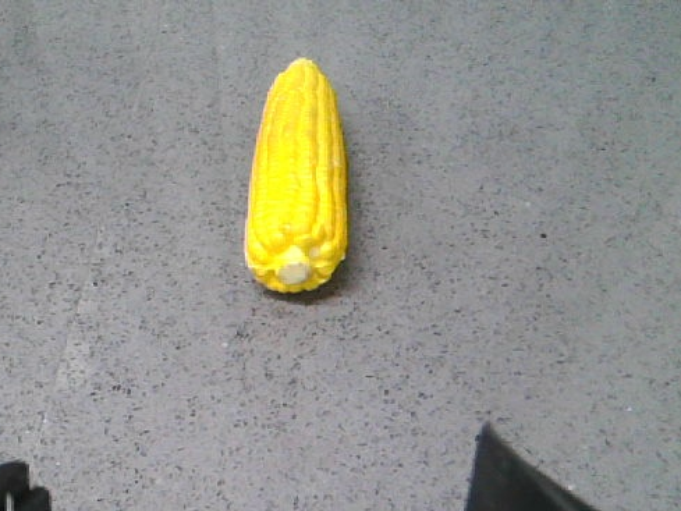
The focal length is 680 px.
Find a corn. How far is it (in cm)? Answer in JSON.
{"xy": [295, 229], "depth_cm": 30.8}
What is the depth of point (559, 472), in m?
0.280
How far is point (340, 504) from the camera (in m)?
0.274
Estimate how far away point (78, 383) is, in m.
0.315
